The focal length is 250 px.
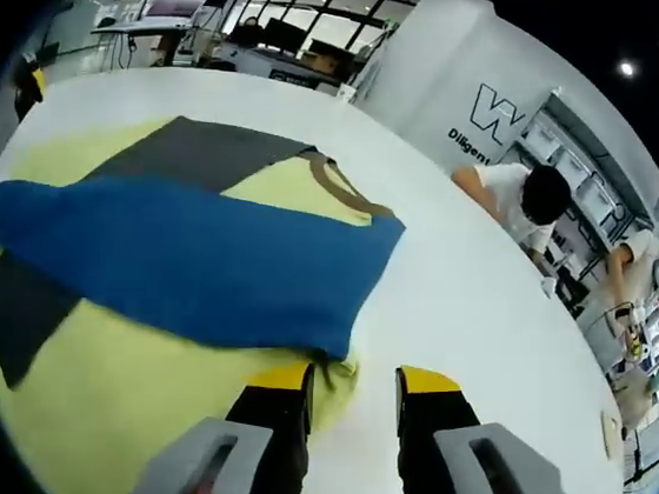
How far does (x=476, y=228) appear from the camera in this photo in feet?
1.752

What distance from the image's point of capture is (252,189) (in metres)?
0.224

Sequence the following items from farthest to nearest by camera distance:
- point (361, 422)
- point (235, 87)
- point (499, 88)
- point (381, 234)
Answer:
1. point (499, 88)
2. point (235, 87)
3. point (381, 234)
4. point (361, 422)

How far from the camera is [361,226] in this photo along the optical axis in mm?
259

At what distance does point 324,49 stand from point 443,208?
3.311m

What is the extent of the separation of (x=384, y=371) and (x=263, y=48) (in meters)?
3.039

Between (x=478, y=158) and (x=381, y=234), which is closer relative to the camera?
(x=381, y=234)

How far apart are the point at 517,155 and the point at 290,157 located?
2424 millimetres

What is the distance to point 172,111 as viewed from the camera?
0.271 meters

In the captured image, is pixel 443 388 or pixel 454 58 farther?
pixel 454 58

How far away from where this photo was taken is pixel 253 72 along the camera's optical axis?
5.886 feet

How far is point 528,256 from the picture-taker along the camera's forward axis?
35.77 inches

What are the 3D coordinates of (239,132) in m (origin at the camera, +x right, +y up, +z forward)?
(-0.119, 0.150, 0.286)

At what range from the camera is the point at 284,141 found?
320 mm

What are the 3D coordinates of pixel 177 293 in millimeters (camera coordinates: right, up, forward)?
(-89, -26, 123)

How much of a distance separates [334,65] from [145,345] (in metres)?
2.750

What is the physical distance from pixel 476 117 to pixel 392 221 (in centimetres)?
252.8

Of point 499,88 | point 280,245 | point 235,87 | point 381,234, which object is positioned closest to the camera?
point 280,245

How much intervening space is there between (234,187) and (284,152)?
11.5 cm

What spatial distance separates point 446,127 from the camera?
2145 mm

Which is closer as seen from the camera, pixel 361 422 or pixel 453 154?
pixel 361 422

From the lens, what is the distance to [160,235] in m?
0.142

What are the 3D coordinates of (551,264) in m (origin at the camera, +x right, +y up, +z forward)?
(1.868, -0.137, 1.479)
